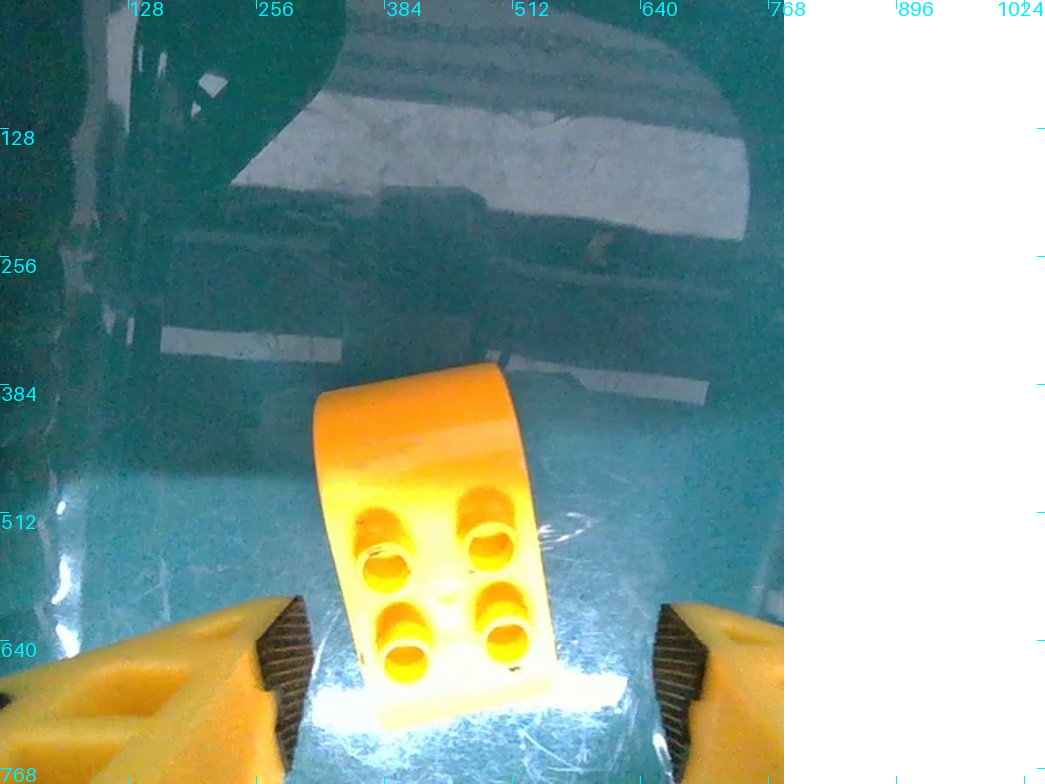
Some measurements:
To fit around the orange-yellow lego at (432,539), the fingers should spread three centimetres.
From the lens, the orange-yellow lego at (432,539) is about ten centimetres away.
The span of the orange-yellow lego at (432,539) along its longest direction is six centimetres.
